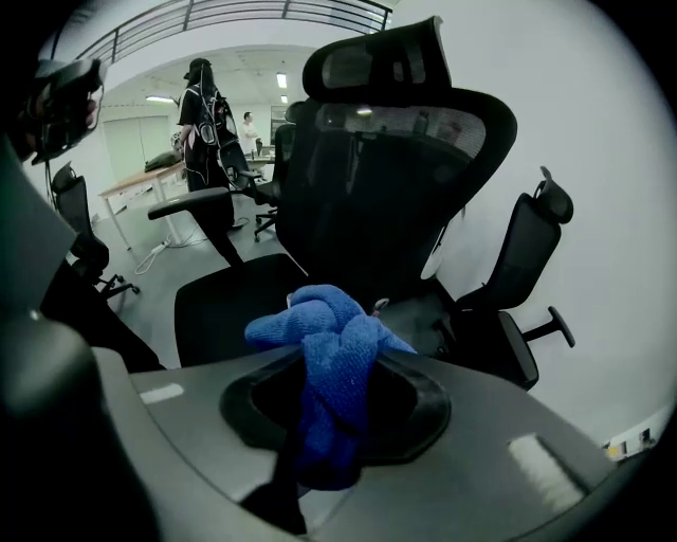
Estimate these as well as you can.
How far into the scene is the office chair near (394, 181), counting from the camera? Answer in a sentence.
From the viewpoint of this photo, the office chair near (394, 181) is 230mm away.
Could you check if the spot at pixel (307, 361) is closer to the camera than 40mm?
No.
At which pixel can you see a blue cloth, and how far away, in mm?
(328, 350), 83mm
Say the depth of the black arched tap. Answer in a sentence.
There isn't a black arched tap in this view.
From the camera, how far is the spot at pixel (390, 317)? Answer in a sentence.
The image puts the spot at pixel (390, 317) at a depth of 1098mm.
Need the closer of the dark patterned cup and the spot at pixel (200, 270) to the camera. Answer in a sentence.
I can't see the dark patterned cup here.
